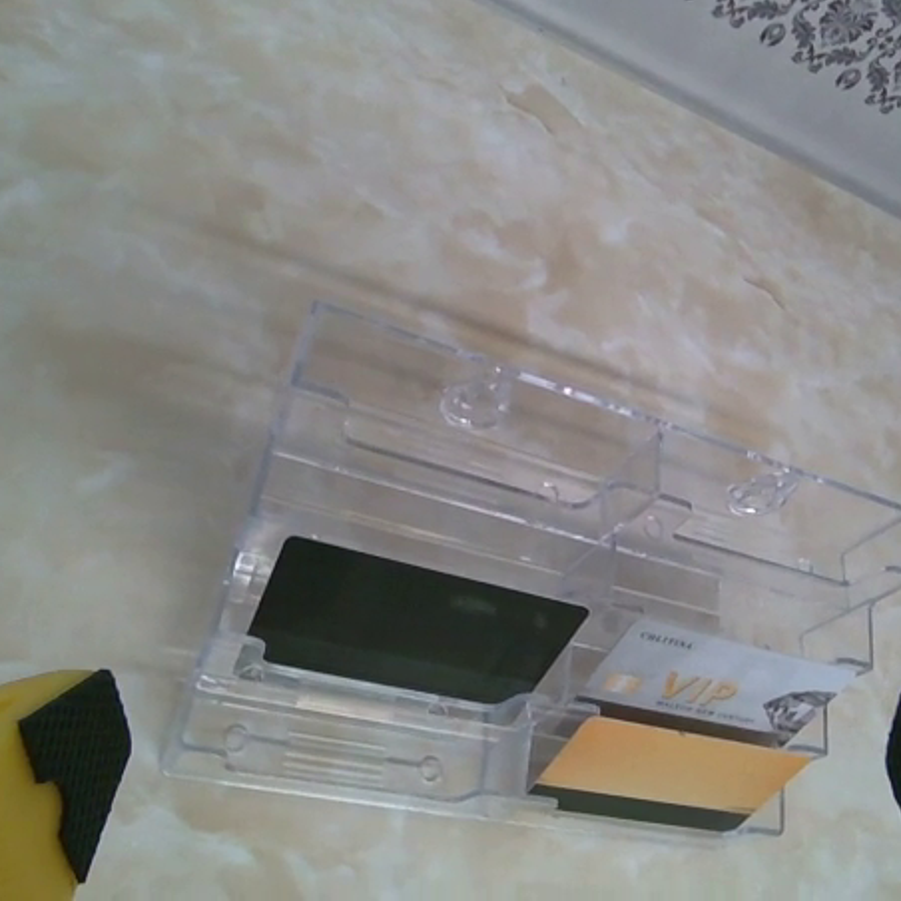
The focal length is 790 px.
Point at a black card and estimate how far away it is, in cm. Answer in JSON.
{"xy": [347, 612], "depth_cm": 20.7}
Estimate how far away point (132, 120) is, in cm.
29.9
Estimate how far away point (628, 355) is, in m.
0.36
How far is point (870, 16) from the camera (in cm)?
43.8
